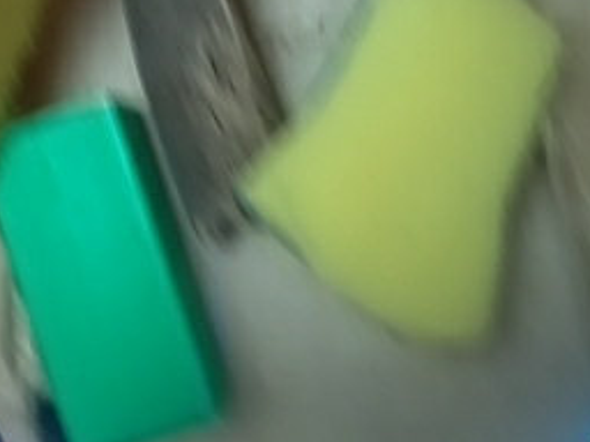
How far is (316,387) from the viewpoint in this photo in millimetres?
149

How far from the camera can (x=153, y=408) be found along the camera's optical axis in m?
0.137

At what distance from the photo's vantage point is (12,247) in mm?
138

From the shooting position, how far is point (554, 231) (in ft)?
0.456

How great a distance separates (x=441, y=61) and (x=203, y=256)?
6.0cm

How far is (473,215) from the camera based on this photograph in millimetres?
121

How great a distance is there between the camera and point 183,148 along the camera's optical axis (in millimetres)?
140

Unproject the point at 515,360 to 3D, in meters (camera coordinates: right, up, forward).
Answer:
(0.041, -0.026, 0.143)

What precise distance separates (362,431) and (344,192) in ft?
0.178

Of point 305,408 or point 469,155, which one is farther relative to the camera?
point 305,408

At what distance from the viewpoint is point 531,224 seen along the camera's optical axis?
14.0 cm

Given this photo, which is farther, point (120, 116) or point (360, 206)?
point (120, 116)

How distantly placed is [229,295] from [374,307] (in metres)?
0.038

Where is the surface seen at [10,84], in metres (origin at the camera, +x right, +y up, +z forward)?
(-0.053, 0.025, 0.137)

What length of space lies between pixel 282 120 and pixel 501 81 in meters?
0.041

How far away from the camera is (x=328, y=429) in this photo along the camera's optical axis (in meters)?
0.149

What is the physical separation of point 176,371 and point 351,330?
0.113 ft

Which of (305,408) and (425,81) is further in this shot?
(305,408)

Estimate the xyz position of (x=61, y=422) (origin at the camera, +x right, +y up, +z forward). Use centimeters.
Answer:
(-4.4, -3.8, 14.1)

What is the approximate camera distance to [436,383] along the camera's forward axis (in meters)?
0.146

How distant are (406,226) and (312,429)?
52 mm
